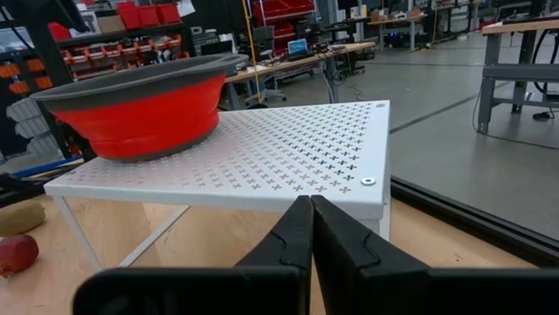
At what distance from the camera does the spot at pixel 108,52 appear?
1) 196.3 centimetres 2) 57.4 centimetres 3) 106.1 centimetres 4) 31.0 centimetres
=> 1)
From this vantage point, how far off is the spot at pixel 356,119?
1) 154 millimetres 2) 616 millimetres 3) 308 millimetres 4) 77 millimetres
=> 3)
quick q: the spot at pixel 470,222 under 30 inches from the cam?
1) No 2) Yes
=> 2)
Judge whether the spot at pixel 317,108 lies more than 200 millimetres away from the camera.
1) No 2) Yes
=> 2)
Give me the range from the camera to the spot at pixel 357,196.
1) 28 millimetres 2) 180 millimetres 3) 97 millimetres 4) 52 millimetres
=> 2)
